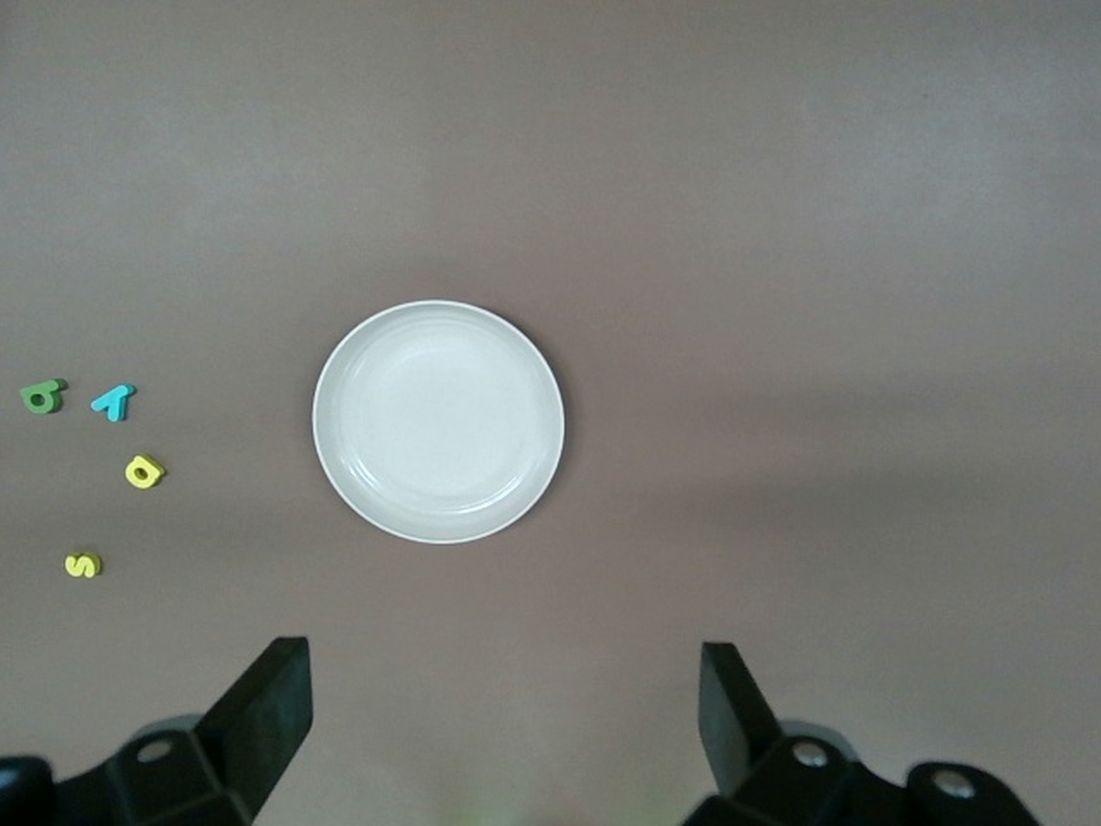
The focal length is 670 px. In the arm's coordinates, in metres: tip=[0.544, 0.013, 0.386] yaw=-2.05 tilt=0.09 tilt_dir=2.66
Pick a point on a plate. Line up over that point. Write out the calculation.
Plate: pixel (437, 403)
Spot straight below the gripper: (536, 394)
Gap right in the picture ≈ -0.080 m
Gap up in the picture ≈ -0.008 m
Picture right, in the arm's axes = (cos(yaw), sin(yaw)) = (cos(-2.05), sin(-2.05)) = (-0.461, -0.887)
Picture up, in the arm's axes = (-sin(yaw), cos(yaw)) = (0.887, -0.461)
Move = gap right × picture right + gap up × picture up = -0.080 × (-0.461, -0.887) + (-0.008) × (0.887, -0.461) = (0.030, 0.075) m
Target = tip + move = (0.544, 0.013) + (0.030, 0.075) = (0.574, 0.088) m
Length of the move = √(0.030² + 0.075²) = 0.081 m
Lined up to begin with (within 0.02 m)? 0.081 ≥ 0.02, so no
